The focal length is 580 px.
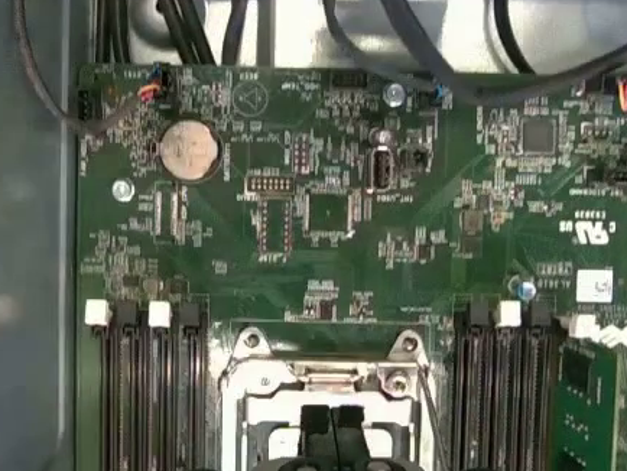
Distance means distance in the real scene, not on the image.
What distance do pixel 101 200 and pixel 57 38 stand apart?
5.6cm

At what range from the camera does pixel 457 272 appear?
0.675ft

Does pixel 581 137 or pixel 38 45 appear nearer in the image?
pixel 38 45

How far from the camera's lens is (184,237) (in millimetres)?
201

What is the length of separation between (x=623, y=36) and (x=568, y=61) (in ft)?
0.076

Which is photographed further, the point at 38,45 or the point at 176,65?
the point at 176,65

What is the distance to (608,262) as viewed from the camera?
207 millimetres

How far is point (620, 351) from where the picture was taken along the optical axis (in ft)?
0.690

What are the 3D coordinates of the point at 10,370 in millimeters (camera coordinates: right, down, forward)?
(-86, 38, 162)

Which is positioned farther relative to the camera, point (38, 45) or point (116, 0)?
point (116, 0)

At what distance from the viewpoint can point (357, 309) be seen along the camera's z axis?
205 mm

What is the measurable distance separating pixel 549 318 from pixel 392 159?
0.073 metres

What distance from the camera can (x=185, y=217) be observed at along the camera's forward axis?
201mm

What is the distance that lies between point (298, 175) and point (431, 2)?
84 millimetres

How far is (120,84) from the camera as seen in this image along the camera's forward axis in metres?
0.197

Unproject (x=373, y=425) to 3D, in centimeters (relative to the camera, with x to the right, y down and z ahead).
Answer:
(2.1, 6.5, 20.2)

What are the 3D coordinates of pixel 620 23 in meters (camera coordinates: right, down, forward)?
(0.116, -0.080, 0.214)

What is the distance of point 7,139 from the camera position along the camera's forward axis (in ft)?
0.506

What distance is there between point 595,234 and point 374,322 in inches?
3.35

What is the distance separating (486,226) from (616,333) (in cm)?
6.1

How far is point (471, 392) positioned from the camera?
0.207 meters
